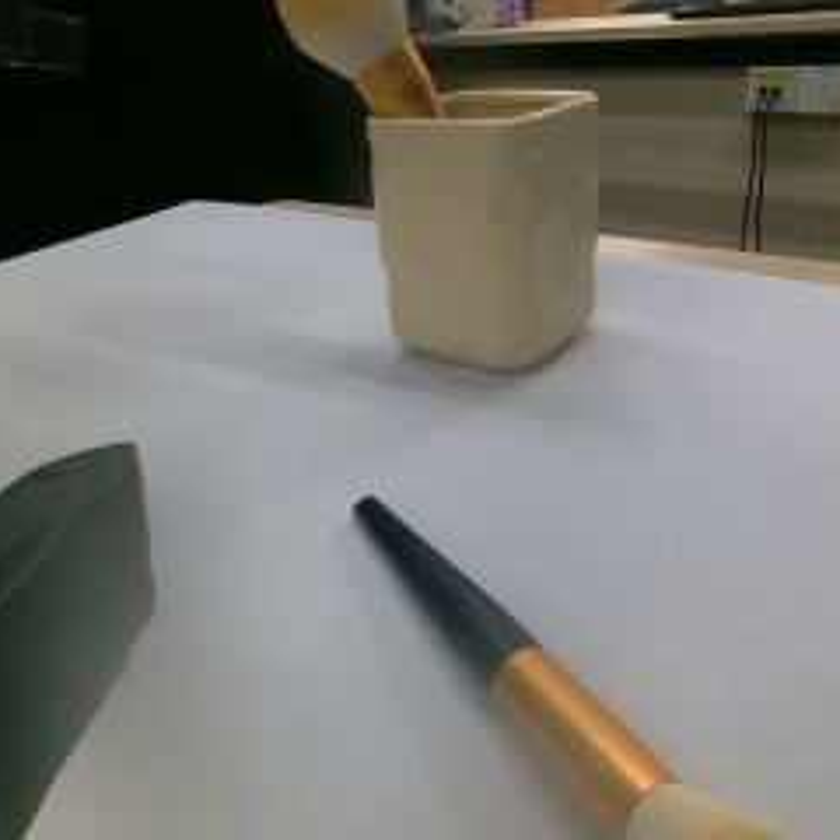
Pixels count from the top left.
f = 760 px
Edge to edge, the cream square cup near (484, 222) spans 9.6 cm.
